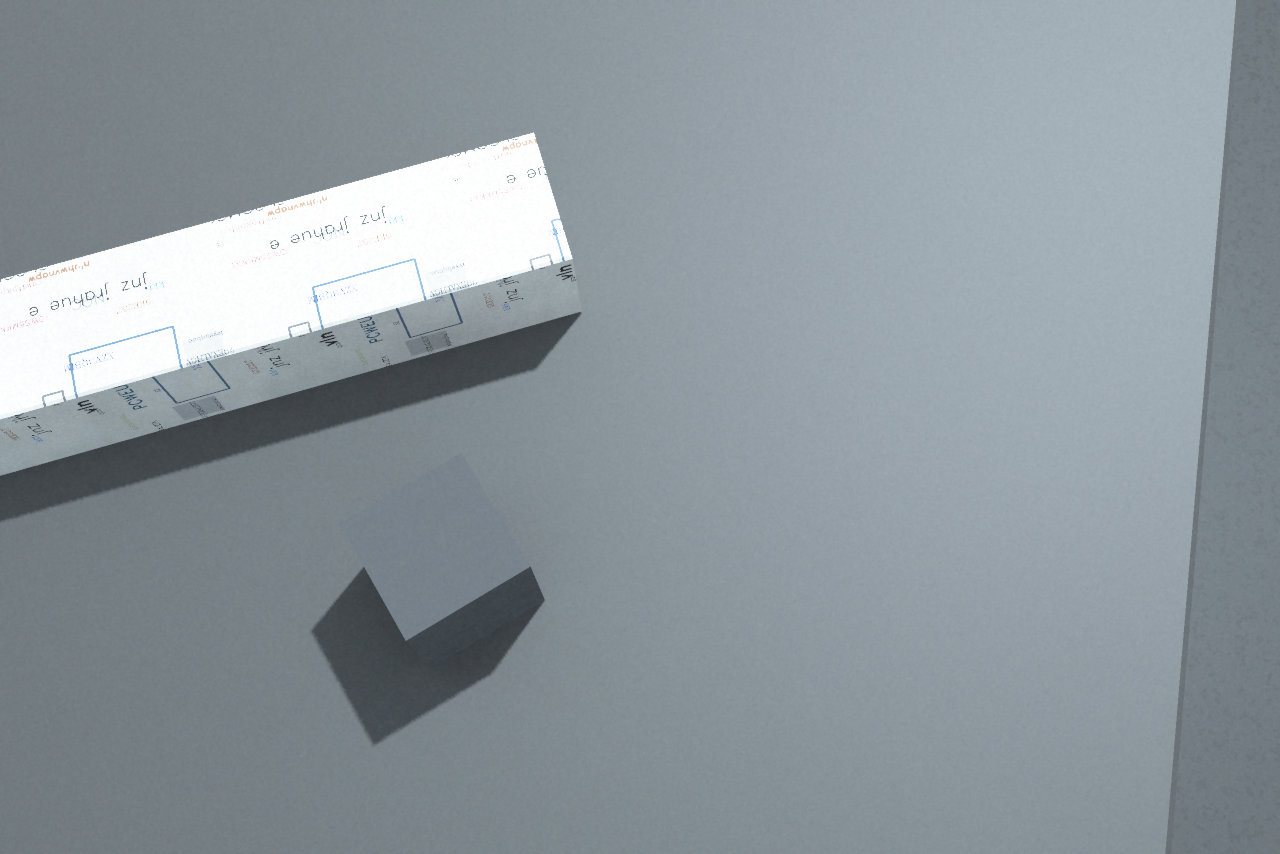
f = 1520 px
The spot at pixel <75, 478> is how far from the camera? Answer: 444mm from the camera.
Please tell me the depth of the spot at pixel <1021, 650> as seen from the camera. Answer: I'd estimate 415mm.
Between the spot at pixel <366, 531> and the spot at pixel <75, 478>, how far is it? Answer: Around 106mm, point to point.
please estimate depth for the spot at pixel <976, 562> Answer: Around 424mm.
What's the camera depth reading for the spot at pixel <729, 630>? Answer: 420mm.
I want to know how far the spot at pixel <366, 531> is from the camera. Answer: The depth is 396mm.
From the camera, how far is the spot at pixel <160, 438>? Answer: Close to 447mm.
